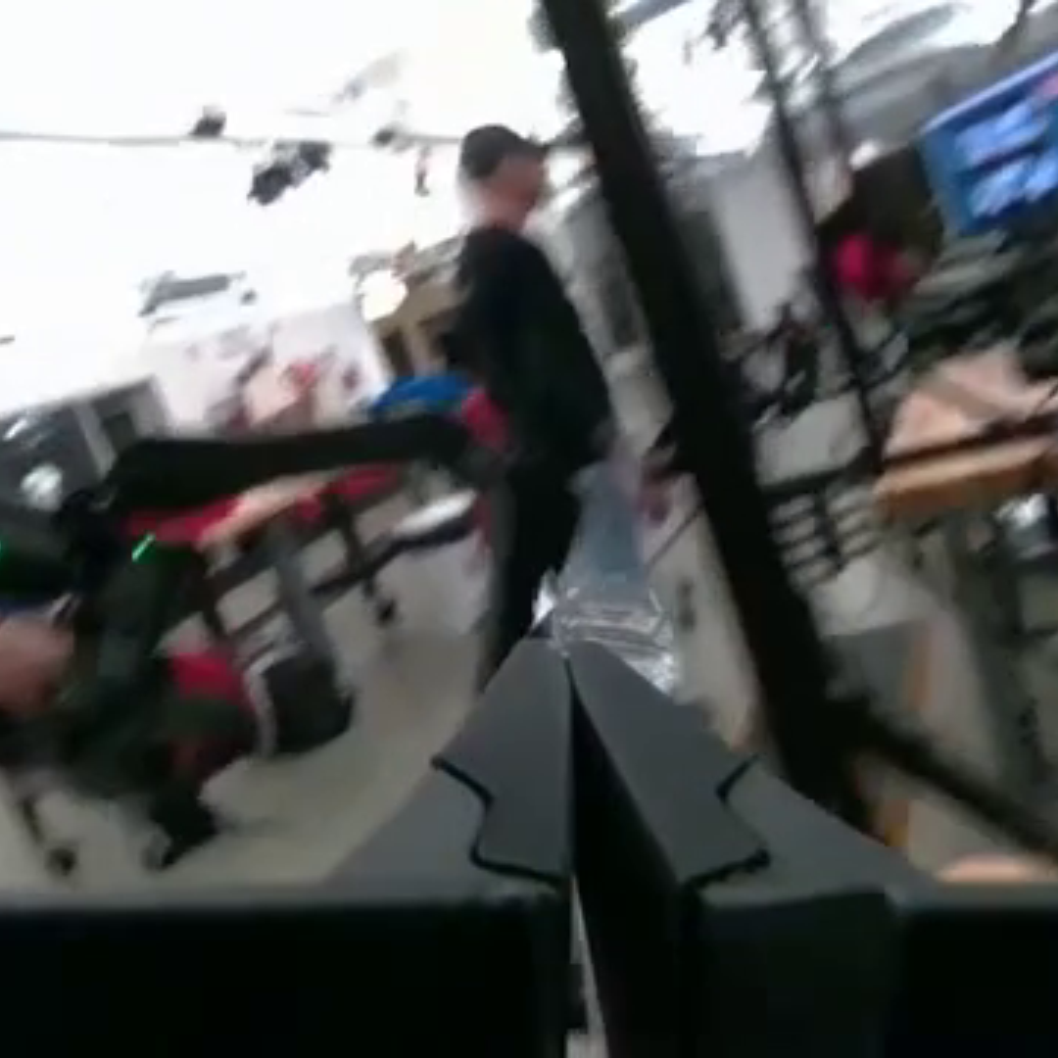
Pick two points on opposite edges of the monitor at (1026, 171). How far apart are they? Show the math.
Physical size ≈ 41.4 cm
Edge pixels: (997, 84), (1043, 221)
Apparent size = sqrt((1043 - 997)^2 + (221 - 84)^2) = 145 px
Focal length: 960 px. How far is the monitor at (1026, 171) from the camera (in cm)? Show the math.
Depth = focal length * physical size / apparent size = 960 * 41.4 / 145 = 274.1 cm
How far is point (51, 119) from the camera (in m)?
3.345
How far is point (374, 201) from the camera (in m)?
5.138
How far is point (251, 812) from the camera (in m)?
3.503
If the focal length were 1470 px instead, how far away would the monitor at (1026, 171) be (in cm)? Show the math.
Depth = focal length * physical size / apparent size = 1470 * 41.4 / 145 = 419.7 cm
